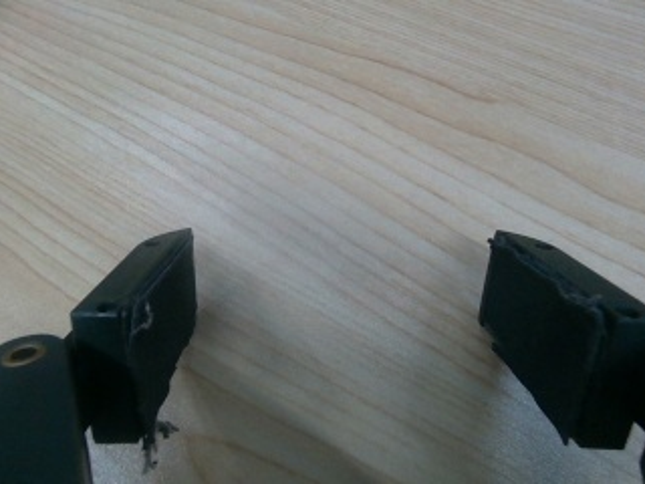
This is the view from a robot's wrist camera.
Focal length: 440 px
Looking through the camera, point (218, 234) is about 11.6 cm away.
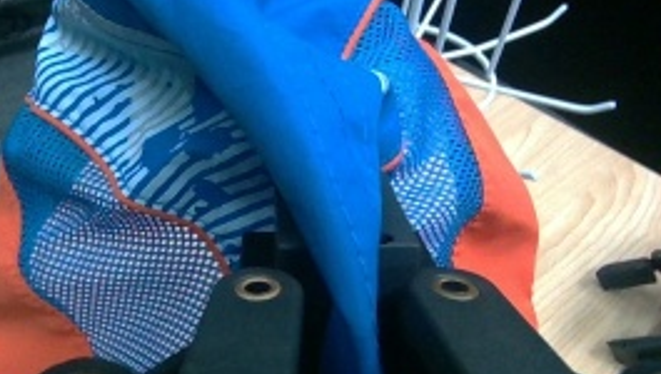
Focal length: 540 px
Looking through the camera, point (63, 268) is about 11.7 cm away.
